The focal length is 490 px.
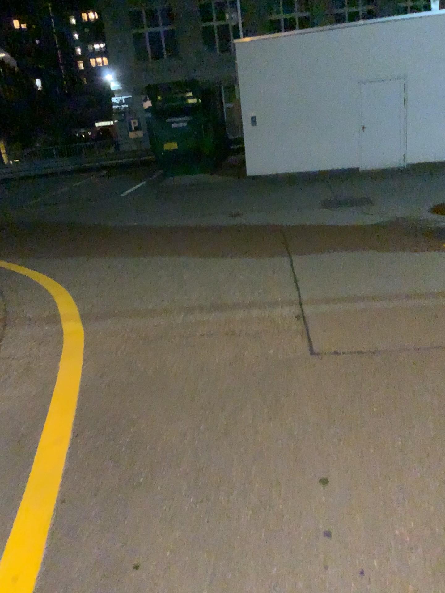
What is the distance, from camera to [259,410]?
2.53 meters

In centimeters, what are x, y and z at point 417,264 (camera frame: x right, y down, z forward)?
(184, -24, 465)

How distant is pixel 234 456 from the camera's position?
2209mm

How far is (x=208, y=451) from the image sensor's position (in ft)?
7.42

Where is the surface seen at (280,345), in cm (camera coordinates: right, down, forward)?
(39, 36, 324)

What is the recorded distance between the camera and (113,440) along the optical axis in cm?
243

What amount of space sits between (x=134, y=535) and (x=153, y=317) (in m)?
2.29

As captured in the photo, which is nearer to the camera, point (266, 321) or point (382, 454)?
point (382, 454)

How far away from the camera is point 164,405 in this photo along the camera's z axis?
2684mm

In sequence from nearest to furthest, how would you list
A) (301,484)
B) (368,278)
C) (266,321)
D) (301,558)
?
(301,558) < (301,484) < (266,321) < (368,278)

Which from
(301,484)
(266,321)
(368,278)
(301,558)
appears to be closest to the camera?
(301,558)

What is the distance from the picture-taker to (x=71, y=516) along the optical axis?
198 centimetres

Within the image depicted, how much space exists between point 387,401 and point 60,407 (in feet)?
5.83

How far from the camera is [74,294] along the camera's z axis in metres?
4.84

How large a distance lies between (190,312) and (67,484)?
6.60 feet

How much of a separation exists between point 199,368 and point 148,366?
1.16 ft

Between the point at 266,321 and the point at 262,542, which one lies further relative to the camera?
the point at 266,321

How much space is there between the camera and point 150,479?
83.9 inches

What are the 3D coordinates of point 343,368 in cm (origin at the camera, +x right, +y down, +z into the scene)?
(70, 45, 285)

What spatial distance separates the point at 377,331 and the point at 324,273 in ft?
4.87

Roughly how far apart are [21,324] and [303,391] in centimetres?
271

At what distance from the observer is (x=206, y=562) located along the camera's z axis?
170 cm
